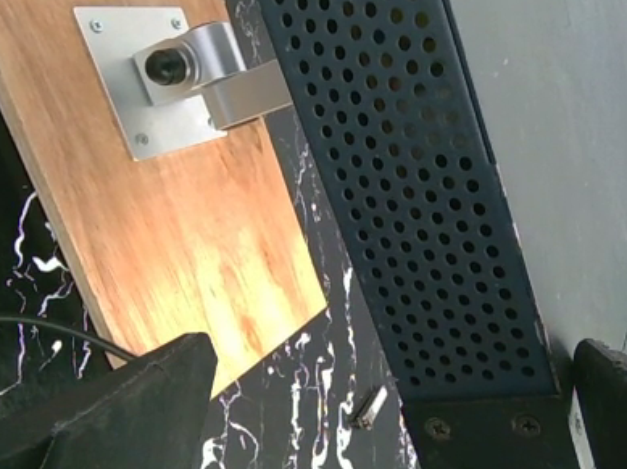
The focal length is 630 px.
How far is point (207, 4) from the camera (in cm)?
50.3
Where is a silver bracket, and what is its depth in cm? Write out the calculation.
Location: (178, 81)
Endpoints: (162, 6), (215, 138)
Size in pixels = sqrt((215 - 162)^2 + (138 - 6)^2) = 142 px
True size ≈ 10.0 cm
Distance = focal length * true size / size in pixels = 630 * 10.0 / 142 = 44.4 cm
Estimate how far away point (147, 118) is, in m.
0.427
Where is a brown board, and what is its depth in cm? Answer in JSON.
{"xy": [181, 242], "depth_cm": 44.0}
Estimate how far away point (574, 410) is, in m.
0.148
